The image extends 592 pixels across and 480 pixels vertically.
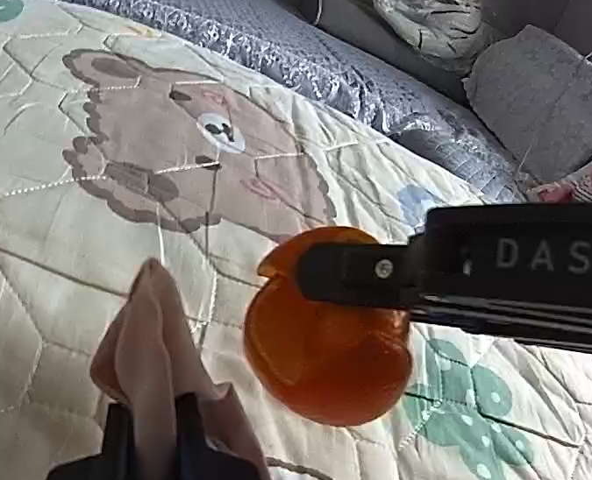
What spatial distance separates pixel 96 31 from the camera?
43.4 cm

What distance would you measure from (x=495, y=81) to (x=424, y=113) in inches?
27.78

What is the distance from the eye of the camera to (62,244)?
0.22 metres

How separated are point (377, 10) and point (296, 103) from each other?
160.1cm

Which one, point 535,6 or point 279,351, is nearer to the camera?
point 279,351

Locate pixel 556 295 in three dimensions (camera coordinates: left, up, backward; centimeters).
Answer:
(-4.9, -0.9, -9.1)

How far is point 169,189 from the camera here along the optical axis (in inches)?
11.38

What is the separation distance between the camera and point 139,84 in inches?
15.05

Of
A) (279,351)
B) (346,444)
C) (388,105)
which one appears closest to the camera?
(279,351)

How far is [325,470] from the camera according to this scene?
0.646 ft

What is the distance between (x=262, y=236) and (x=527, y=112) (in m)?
1.77

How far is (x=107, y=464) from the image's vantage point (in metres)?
0.08

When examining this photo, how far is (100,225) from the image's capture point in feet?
0.78

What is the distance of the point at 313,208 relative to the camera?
35.4 cm

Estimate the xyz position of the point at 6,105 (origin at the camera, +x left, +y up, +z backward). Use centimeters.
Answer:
(16.7, 8.5, -28.1)

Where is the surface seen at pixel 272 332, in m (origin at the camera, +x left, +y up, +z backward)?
(0.007, -0.029, -0.170)

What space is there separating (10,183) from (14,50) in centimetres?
18.3

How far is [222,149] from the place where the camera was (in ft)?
1.18

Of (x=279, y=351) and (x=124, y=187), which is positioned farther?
(x=124, y=187)

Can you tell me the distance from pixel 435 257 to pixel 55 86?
1.005 feet

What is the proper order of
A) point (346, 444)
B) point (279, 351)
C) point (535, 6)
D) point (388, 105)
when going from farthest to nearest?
point (535, 6) → point (388, 105) → point (346, 444) → point (279, 351)

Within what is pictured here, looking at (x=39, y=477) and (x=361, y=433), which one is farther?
(x=361, y=433)

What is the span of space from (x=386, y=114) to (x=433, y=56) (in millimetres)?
811
